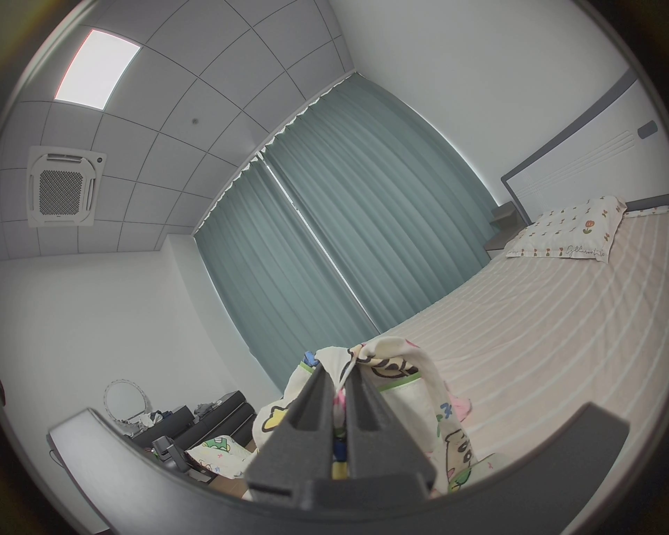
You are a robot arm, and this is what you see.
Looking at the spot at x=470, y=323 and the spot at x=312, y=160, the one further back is the spot at x=312, y=160.
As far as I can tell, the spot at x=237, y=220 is 2.1 m from the camera.
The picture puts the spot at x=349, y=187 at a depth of 1.7 m.
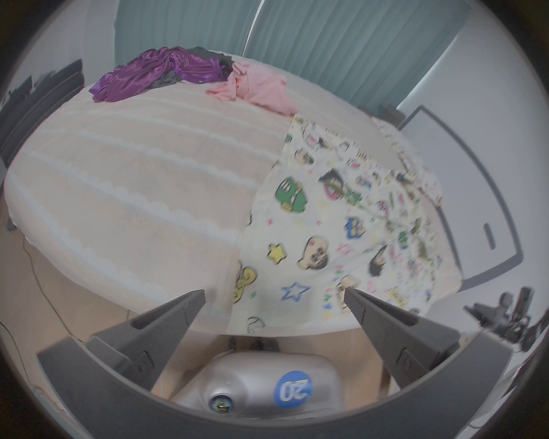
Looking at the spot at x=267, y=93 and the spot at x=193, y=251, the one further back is the spot at x=267, y=93.
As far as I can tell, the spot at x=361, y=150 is 0.4 m from the camera.
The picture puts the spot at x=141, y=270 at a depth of 0.1 m.
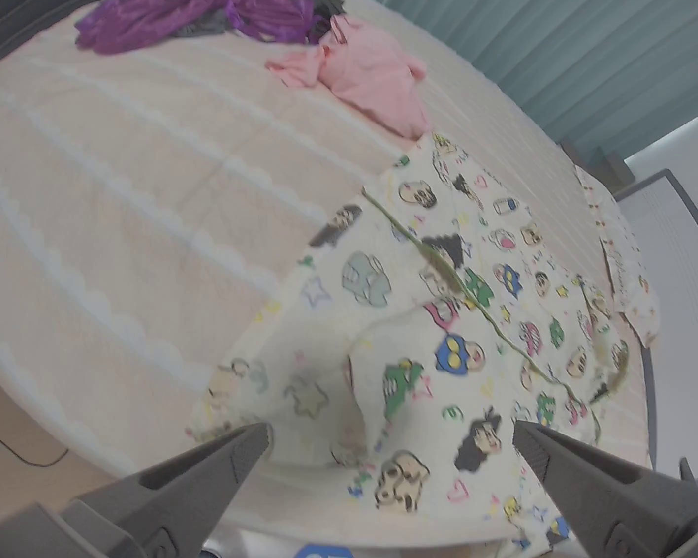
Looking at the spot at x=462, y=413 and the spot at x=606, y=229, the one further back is the spot at x=606, y=229.
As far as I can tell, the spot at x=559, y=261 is 0.4 m from the camera.
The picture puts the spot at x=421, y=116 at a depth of 0.3 m.
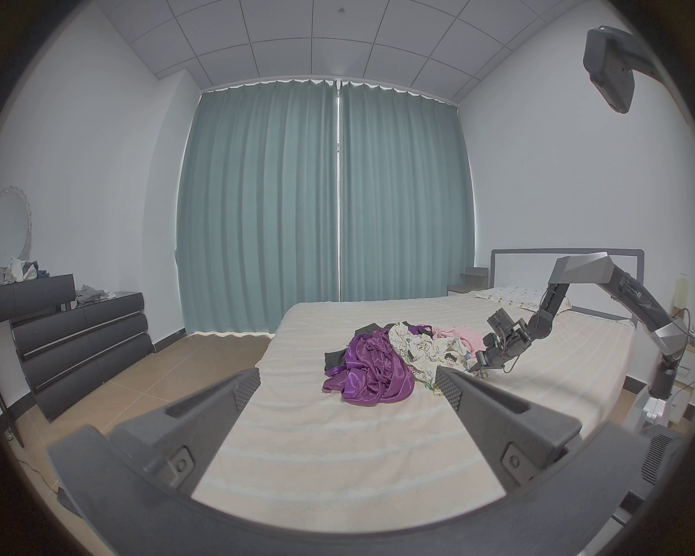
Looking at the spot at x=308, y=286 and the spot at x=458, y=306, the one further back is the spot at x=308, y=286.
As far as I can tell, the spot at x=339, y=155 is 1.7 m from the camera.
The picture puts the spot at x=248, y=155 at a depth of 1.5 m.
